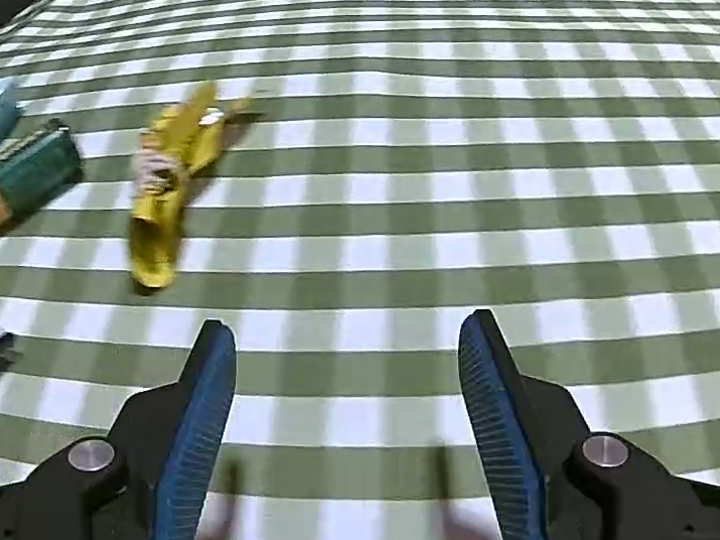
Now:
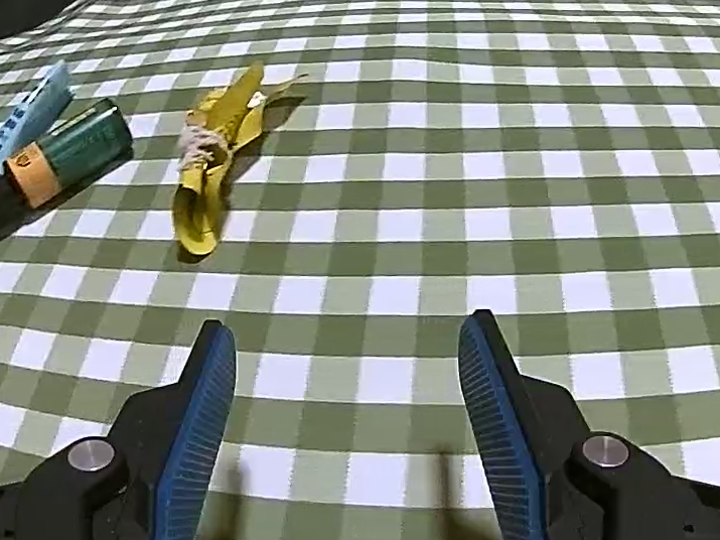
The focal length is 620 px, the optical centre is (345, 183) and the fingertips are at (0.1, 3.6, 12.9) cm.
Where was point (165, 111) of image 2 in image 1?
[117, 129]
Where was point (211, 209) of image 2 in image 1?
[167, 237]
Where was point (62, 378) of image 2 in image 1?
[19, 421]
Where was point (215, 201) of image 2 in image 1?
[171, 228]
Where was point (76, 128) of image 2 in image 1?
[24, 150]
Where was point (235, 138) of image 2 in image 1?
[190, 160]
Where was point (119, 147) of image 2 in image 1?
[69, 169]
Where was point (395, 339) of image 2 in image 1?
[364, 375]
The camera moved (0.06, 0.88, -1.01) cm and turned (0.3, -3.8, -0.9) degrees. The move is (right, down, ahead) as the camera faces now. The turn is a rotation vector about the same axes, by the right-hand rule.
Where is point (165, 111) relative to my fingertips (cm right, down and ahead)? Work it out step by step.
In image 1: (117, 129)
Lens distortion: small
With the camera's turn undone = (117, 129) rotated by (-0.3, 3.8, 0.9) degrees = (164, 130)
Parallax in y = 130 - 111 = 19 px
Pixels from centre = 130 - 183 = -53 px
Depth = (focal length * move down - pixels from centre * move ahead) / parallax = (620 * 0.88 - (-53) * (-1.01)) / 19 = (545.6 - 53.53) / 19 = 492.07 / 19 = 25.9 cm
Right of the camera: about -7.8 cm
Down from the camera: about -3.1 cm
From the fingertips = (right, down, depth) - fingertips = (-7.8, -3.1, 25.9) - (0.1, 3.6, 12.9) = (-7.9, -6.7, 13.0) cm
Between the fingers? no
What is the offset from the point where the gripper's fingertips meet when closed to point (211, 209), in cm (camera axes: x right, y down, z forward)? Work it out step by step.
In image 1: (167, 237)
Lens distortion: small
With the camera's turn undone = (167, 237) rotated by (-0.3, 3.8, 0.9) degrees = (210, 237)
Parallax in y = 237 - 209 = 28 px
Pixels from centre = 237 - 183 = 54 px
Depth = (focal length * move down - pixels from centre * move ahead) / parallax = (620 * 0.88 - 54 * (-1.01)) / 28 = (545.6 - (-54.54)) / 28 = 600.14 / 28 = 21.4 cm
Right of the camera = (x - centre x) * depth / focal length = (211 - 345) * 21.4 / 620 = -4.6 cm
Down from the camera = (y - centre y) * depth / focal length = (209 - 183) * 21.4 / 620 = 0.9 cm
From the fingertips = (right, down, depth) - fingertips = (-4.6, 0.9, 21.4) - (0.1, 3.6, 12.9) = (-4.7, -2.7, 8.5) cm
Between the fingers? no
